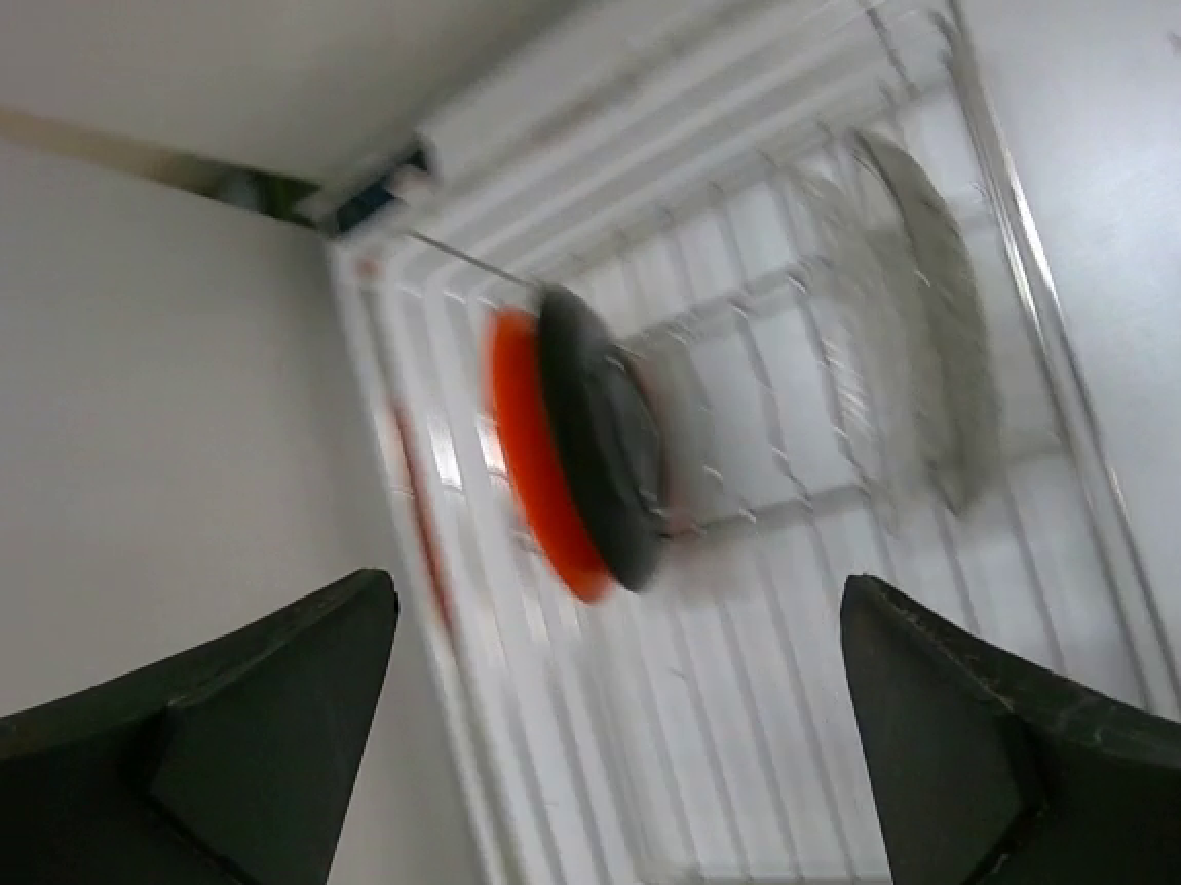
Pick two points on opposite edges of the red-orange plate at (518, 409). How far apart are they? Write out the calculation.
True size ~ 13.1 cm
Edges: (497, 312), (580, 598)
Size in the image = sqrt((580 - 497)**2 + (598 - 312)**2) = 298 px
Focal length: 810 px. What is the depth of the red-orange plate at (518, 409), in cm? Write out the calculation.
Depth = focal length * true size / size in the image = 810 * 13.1 / 298 = 35.6 cm
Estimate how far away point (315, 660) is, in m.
0.115
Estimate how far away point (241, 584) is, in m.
0.509
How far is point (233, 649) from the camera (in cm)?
10.2
